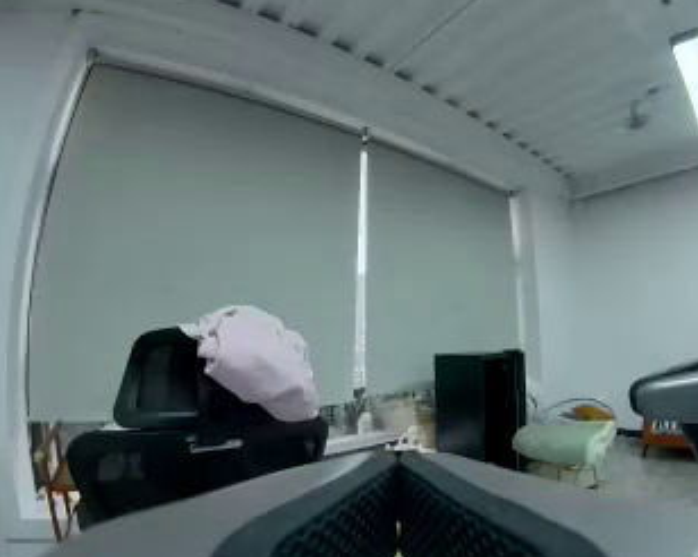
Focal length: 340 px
Question: Which one is closer up, the chair located at (180, 444) or point (359, 388)? Format: JSON
Answer: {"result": "chair located at (180, 444)"}

Question: Of point (606, 399) and the garment located at (254, 354), which one is farther from the camera? Format: JSON
Answer: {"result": "point (606, 399)"}

Question: Now find how far the garment located at (254, 354) is from the chair located at (180, 444). (in metres) Format: JSON
Answer: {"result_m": 0.23}

Question: What's the distance to point (245, 286) from the camera position in metres? Format: JSON
Answer: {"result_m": 1.86}

Question: Depth of point (436, 93) from the viewer in metres? Format: JSON
Answer: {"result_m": 2.39}

Question: What's the depth of point (624, 374) in this frame in metres? Format: JSON
Answer: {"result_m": 2.82}

